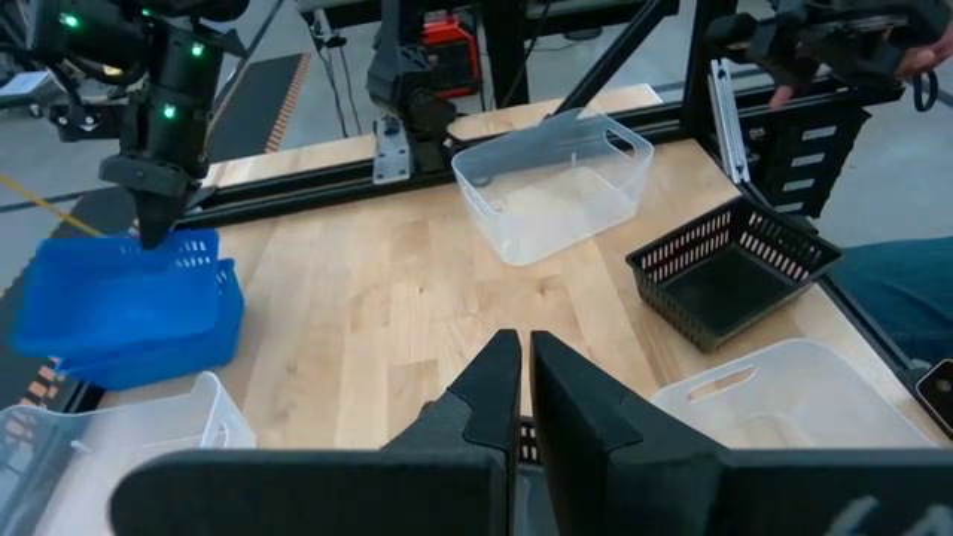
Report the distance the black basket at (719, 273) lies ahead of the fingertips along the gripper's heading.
355 mm.
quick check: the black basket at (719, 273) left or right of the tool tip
The black basket at (719, 273)? right.
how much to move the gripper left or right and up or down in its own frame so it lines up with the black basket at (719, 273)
Move 227 mm right and 109 mm down.
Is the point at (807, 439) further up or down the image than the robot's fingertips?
In the image, the point at (807, 439) appears further down.
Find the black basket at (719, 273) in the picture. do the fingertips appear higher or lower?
The fingertips are lower in the picture.
